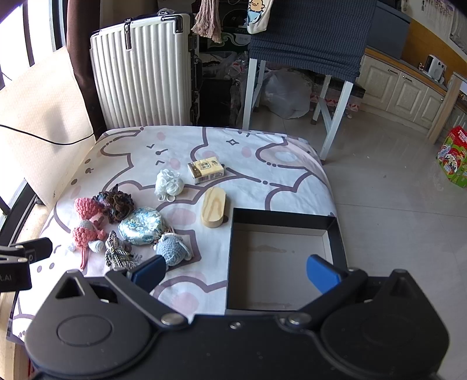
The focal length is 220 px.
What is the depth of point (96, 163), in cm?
54.6
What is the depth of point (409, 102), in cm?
123.4
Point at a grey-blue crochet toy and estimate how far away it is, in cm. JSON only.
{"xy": [171, 247], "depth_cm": 34.5}
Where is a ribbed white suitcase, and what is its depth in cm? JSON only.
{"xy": [146, 66], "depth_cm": 53.4}
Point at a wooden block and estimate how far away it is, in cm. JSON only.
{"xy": [214, 197], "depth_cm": 45.8}
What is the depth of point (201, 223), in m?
0.439
